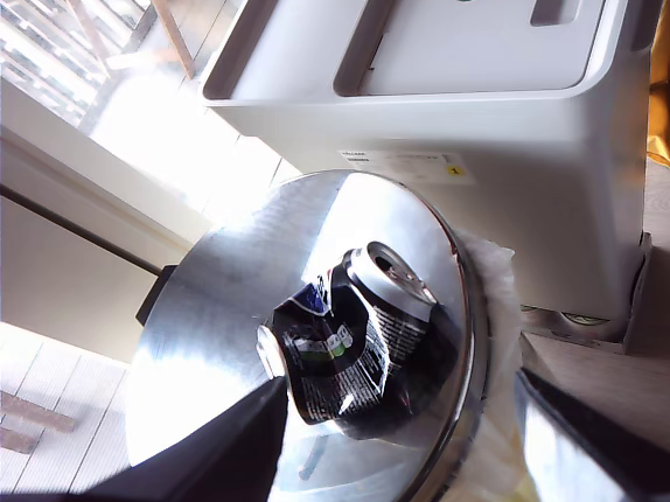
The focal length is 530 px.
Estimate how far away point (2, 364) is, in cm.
151.5
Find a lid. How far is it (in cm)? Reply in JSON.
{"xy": [343, 490], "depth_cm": 30.9}
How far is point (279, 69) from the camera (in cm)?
49.2
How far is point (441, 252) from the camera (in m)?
0.345
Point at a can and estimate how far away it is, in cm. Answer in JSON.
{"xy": [343, 339], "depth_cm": 31.6}
